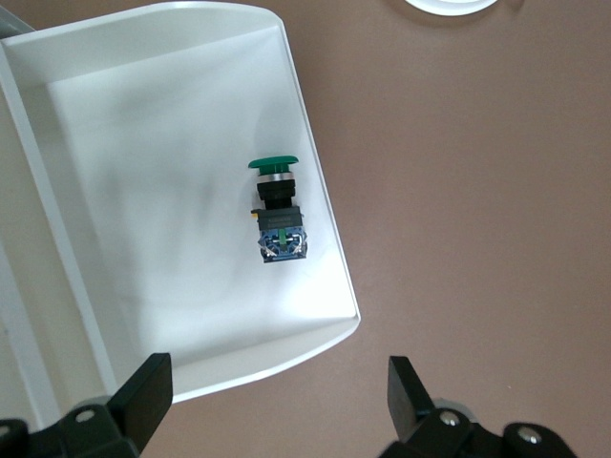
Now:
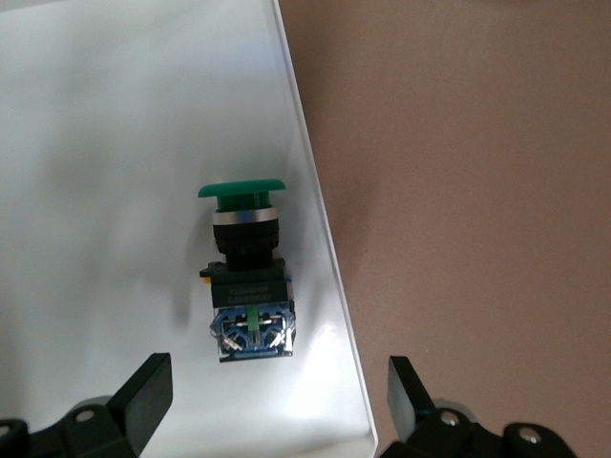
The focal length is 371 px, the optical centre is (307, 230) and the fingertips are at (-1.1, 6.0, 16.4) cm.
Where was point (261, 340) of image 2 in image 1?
[287, 249]
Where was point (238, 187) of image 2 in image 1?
[270, 160]
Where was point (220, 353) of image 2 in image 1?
[263, 258]
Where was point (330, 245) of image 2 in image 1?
[326, 194]
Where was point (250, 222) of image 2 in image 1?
[278, 180]
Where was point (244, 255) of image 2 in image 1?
[276, 199]
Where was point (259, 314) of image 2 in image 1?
[286, 234]
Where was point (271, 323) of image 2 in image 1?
[293, 240]
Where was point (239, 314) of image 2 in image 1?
[274, 234]
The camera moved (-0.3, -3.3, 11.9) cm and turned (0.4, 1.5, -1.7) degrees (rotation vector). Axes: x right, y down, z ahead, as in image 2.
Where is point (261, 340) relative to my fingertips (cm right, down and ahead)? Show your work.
Match in image 1: (287, 249)
Lens distortion: small
With the camera's turn undone = (287, 249) rotated by (-0.4, -1.5, 1.7) degrees = (277, 251)
Parallax in y = 251 - 340 = -89 px
Pixels from centre = 251 - 230 = 21 px
Depth = (focal length * move down - pixels from centre * move ahead) / parallax = (371 * (-3.3) - 21 * 11.9) / (-89) = (-1224.3 - 249.9) / (-89) = -1474.2 / (-89) = 16.6 cm
Right of the camera = (x - centre x) * depth / focal length = (261 - 307) * 16.6 / 371 = -2.1 cm
Down from the camera = (y - centre y) * depth / focal length = (340 - 230) * 16.6 / 371 = 4.9 cm
From the fingertips = (right, down, depth) - fingertips = (-2.1, 4.9, 16.6) - (-1.1, 6.0, 16.4) = (-1.0, -1.1, 0.2) cm
Would closing now pinch that exact spot? maybe
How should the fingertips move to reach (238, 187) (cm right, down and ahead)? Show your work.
Match in image 1: (270, 160)
Lens distortion: small
With the camera's turn undone = (270, 160) rotated by (-0.4, -1.5, 1.7) degrees = (262, 161)
Parallax in y = 161 - 187 = -26 px
Pixels from centre = 161 - 230 = -69 px
Depth = (focal length * move down - pixels from centre * move ahead) / parallax = (371 * (-3.3) - (-69) * 11.9) / (-26) = (-1224.3 - (-821.1)) / (-26) = -403.2 / (-26) = 15.5 cm
Right of the camera = (x - centre x) * depth / focal length = (238 - 307) * 15.5 / 371 = -2.9 cm
Down from the camera = (y - centre y) * depth / focal length = (187 - 230) * 15.5 / 371 = -1.8 cm
From the fingertips = (right, down, depth) - fingertips = (-2.9, -1.8, 15.5) - (-1.1, 6.0, 16.4) = (-1.8, -7.8, -0.9) cm
Would closing now pinch that exact spot? no
